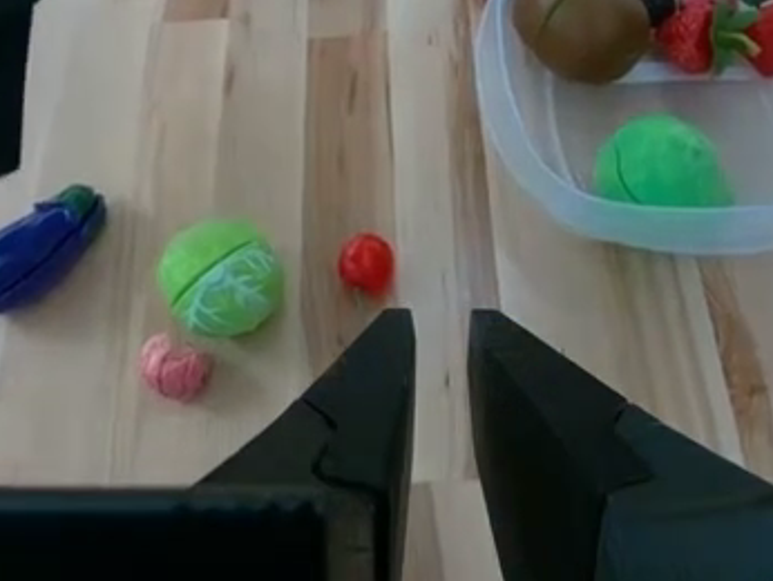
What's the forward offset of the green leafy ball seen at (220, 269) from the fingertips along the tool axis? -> 0.171 meters
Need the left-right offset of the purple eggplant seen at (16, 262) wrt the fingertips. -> left 0.172 meters
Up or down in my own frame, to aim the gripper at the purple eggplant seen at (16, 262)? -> down
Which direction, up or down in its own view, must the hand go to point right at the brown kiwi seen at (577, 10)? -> up
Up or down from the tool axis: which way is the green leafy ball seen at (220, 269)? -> down
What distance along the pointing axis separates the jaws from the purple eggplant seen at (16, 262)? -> 0.190 meters
